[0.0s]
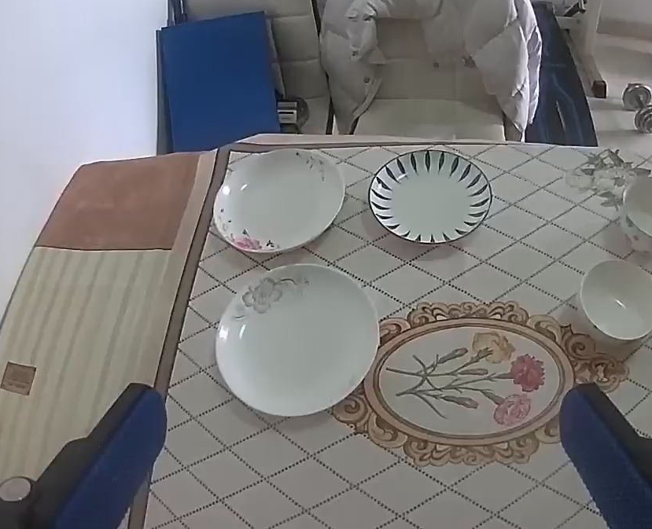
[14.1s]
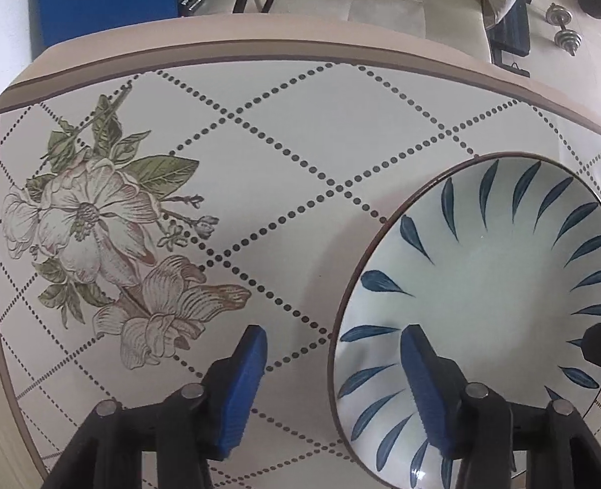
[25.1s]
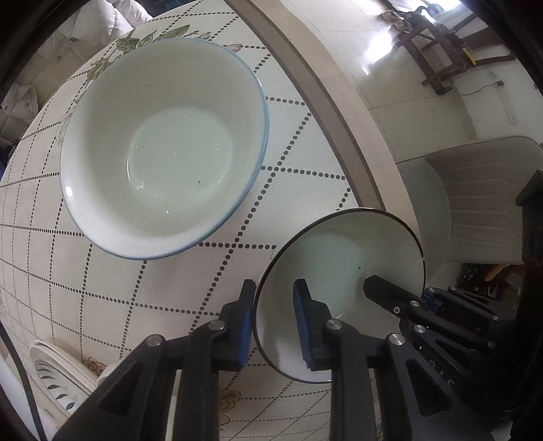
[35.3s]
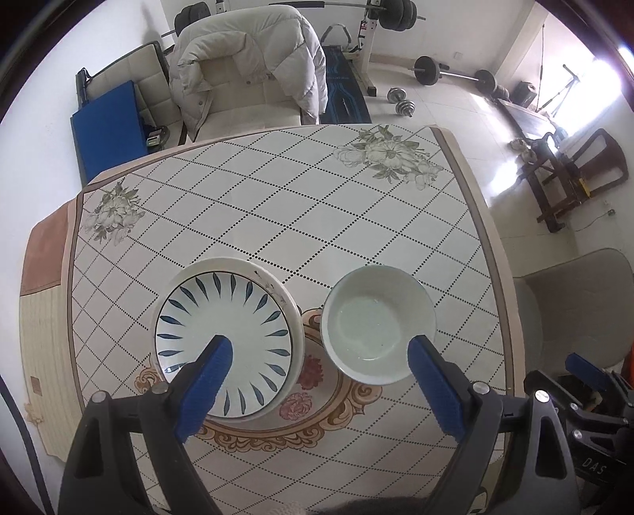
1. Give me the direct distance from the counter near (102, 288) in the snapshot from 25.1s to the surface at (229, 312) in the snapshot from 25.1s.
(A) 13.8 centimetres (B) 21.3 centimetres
(A)
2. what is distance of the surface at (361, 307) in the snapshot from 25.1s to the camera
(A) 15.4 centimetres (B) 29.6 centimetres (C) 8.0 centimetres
(A)
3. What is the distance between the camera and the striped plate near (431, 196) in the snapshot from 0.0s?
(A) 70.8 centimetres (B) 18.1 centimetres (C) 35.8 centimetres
(A)
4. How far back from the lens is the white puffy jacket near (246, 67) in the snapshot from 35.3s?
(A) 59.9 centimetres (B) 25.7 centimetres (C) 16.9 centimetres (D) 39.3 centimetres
(A)
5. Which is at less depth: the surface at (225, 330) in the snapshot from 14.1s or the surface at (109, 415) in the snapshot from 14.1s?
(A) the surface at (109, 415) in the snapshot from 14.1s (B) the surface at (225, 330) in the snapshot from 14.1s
(A)
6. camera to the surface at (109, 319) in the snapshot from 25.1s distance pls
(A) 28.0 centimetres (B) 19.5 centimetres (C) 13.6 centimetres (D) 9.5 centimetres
(C)
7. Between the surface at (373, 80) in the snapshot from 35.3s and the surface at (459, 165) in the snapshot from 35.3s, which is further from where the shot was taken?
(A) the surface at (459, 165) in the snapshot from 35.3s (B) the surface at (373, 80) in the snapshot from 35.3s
(B)
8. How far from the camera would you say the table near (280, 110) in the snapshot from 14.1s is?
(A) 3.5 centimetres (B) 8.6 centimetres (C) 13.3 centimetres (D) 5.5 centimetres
(C)
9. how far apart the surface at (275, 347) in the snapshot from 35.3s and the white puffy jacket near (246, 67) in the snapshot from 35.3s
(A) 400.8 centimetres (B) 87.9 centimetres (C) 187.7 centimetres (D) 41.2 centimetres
(B)
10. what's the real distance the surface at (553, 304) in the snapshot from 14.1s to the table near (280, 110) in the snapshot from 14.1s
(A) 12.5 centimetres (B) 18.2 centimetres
(B)
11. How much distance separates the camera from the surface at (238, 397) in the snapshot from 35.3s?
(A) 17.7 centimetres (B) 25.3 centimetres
(B)
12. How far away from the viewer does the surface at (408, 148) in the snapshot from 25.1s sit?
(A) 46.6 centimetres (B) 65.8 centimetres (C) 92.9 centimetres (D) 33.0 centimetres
(C)
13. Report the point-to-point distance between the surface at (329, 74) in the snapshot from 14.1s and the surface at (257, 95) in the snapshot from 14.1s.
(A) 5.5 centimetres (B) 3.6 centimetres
(B)
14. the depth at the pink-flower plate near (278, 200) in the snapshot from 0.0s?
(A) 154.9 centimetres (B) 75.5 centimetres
(B)
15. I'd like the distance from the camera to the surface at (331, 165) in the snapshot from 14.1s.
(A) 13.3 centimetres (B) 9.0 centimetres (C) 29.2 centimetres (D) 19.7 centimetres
(A)
